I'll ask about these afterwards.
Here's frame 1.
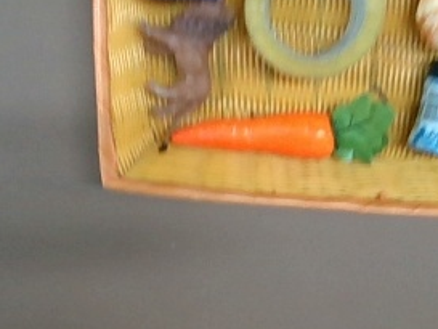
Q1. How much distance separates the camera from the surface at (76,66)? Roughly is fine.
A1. Somewhere near 22 inches.

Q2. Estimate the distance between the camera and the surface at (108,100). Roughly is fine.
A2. Depth: 20 inches.

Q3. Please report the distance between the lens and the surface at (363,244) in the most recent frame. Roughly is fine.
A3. Somewhere near 23 inches.

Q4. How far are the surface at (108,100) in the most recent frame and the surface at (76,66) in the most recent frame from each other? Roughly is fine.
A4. Roughly 3 inches.

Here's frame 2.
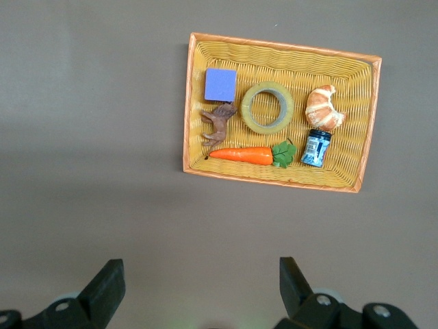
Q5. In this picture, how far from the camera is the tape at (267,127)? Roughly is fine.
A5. I'd estimate 23 inches.

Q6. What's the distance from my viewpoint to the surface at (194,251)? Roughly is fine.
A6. About 26 inches from the camera.

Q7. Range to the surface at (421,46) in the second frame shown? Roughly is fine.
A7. The camera is 23 inches from the surface at (421,46) in the second frame shown.

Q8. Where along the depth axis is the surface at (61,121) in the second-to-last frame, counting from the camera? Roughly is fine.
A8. The surface at (61,121) in the second-to-last frame sits about 22 inches away.

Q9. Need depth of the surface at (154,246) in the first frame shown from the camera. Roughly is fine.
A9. Its depth is about 23 inches.

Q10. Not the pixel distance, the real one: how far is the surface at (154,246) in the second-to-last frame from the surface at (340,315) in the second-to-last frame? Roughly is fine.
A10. roughly 8 inches

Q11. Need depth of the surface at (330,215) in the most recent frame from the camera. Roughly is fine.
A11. It's about 26 inches away.

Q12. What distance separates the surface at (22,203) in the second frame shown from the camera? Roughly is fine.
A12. It's 25 inches away.

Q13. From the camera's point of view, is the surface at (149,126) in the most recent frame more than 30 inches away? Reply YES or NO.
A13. NO.

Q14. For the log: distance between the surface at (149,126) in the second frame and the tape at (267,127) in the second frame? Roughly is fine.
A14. Approximately 11 inches.

